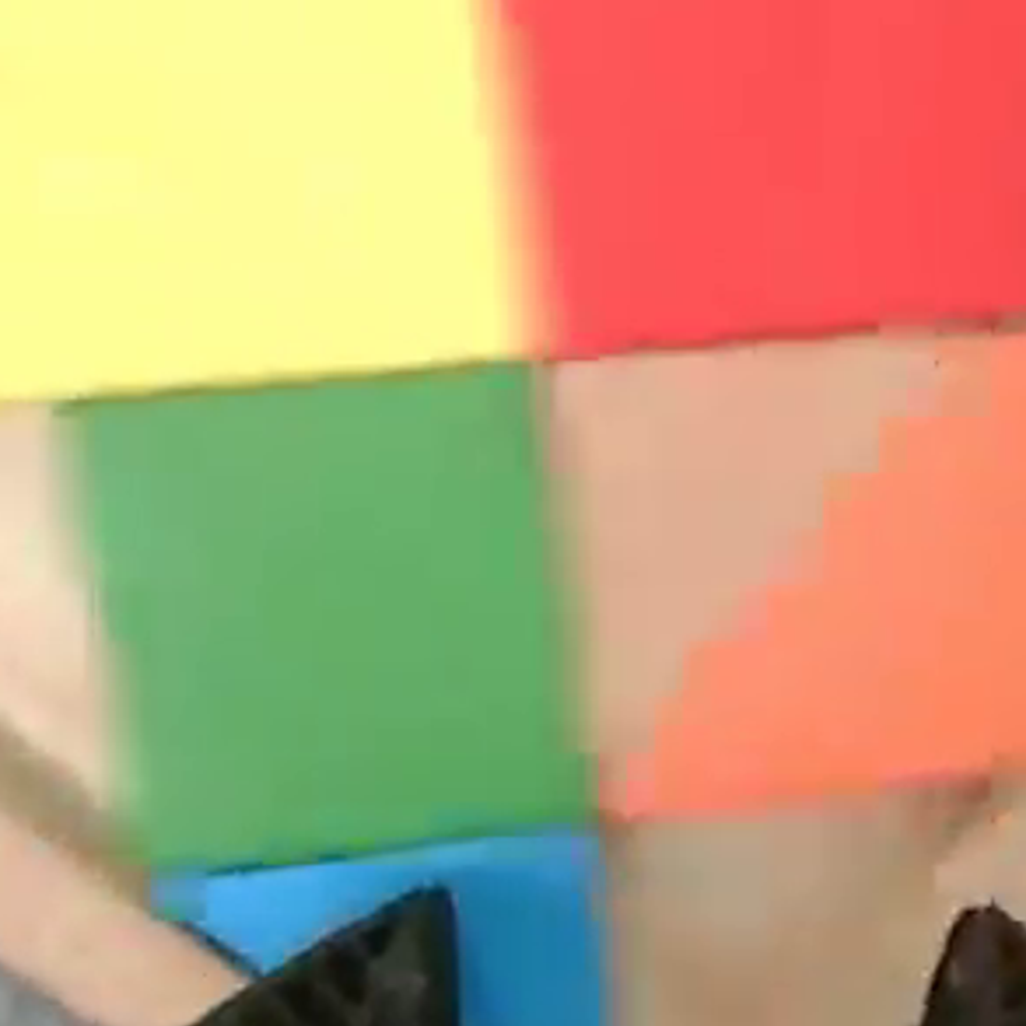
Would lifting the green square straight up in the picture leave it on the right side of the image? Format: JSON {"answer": "no"}
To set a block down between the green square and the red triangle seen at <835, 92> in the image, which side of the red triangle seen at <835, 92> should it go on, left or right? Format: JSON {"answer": "left"}
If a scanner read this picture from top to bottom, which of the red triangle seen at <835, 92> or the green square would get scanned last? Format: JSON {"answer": "the green square"}
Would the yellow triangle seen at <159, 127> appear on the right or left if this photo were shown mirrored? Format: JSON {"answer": "right"}
